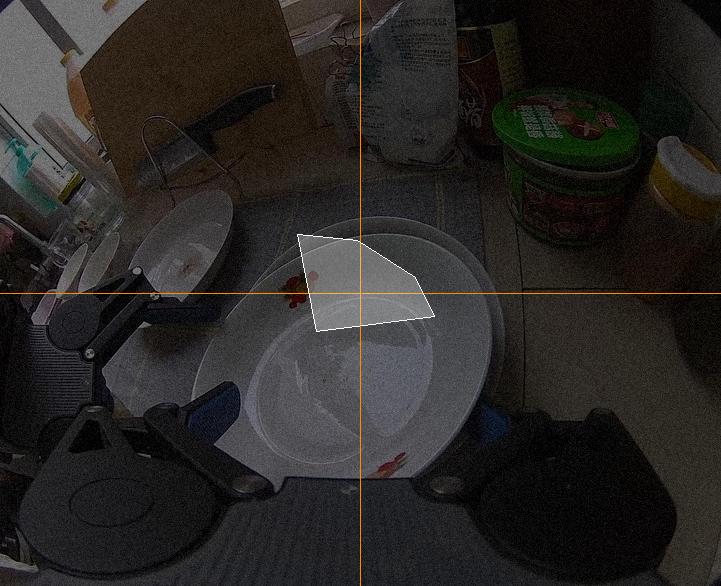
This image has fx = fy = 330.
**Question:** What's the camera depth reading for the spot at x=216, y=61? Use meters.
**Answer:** 0.260 m

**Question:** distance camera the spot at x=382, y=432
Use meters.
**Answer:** 0.145 m

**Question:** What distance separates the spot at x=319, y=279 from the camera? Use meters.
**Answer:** 0.193 m

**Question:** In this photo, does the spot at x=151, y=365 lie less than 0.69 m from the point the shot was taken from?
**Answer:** yes

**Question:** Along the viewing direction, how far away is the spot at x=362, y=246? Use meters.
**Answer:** 0.183 m

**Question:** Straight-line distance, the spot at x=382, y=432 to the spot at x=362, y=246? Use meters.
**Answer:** 0.098 m

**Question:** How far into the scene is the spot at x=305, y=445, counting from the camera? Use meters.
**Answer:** 0.156 m

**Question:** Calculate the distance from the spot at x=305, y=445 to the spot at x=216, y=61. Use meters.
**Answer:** 0.361 m

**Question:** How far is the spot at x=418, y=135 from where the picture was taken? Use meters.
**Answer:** 0.247 m

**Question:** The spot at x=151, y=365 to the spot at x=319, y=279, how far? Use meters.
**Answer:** 0.229 m

